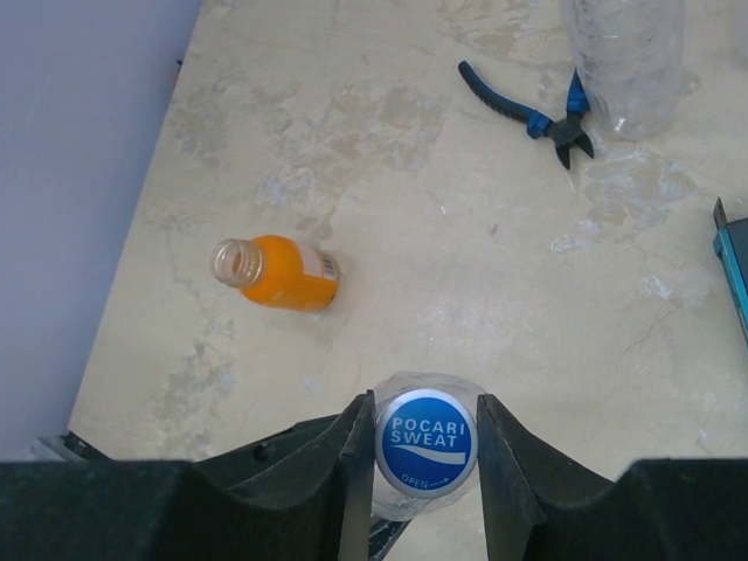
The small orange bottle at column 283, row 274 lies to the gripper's left.
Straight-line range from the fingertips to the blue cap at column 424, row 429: 0.02 m.
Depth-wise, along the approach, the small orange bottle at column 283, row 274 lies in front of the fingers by 0.24 m.
